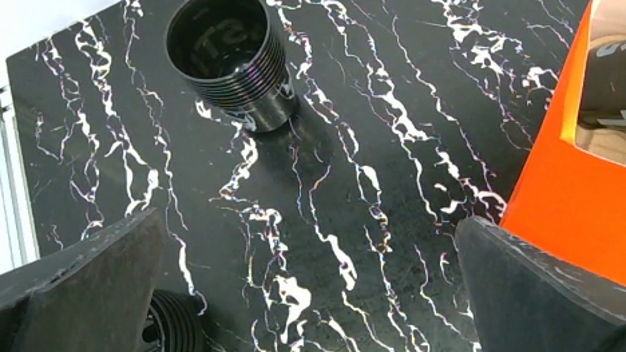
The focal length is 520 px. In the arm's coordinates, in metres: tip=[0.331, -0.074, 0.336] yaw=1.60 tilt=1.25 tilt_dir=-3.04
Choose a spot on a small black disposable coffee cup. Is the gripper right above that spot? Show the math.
Small black disposable coffee cup: at (225, 47)
Going straight down, the gripper lands at: (391, 320)
Gap right in the image ≈ -0.137 m
Gap up in the image ≈ 0.238 m
Image right, in the arm's axes = (cos(yaw), sin(yaw)) = (cos(1.60), sin(1.60)) = (-0.029, 1.000)
Image up, in the arm's axes = (-sin(yaw), cos(yaw)) = (-1.000, -0.029)
Move = gap right × image right + gap up × image up = -0.137 × (-0.029, 1.000) + 0.238 × (-1.000, -0.029) = (-0.234, -0.144) m
Target = tip + move = (0.331, -0.074) + (-0.234, -0.144) = (0.097, -0.218) m
Length of the move = √((-0.234)² + (-0.144)²) = 0.275 m
Lined up (within 0.02 m)? 0.275 ≥ 0.02, so no
